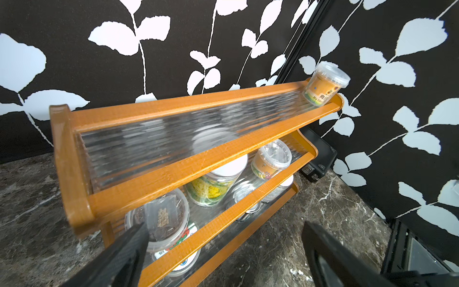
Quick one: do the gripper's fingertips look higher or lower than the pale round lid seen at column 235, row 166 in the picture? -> lower
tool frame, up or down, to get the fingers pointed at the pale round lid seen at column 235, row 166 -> down
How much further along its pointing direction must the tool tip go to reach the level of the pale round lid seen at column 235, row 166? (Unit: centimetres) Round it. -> 12 centimetres
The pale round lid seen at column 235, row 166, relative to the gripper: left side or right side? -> right
